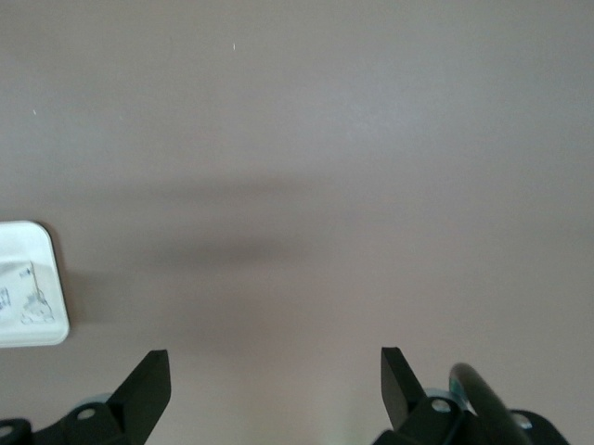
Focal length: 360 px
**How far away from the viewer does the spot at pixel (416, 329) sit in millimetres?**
~607 mm

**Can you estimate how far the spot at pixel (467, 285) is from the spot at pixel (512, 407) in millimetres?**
~254 mm

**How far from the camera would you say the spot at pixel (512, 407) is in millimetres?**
~634 mm

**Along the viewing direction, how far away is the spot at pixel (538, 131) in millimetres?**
~530 mm

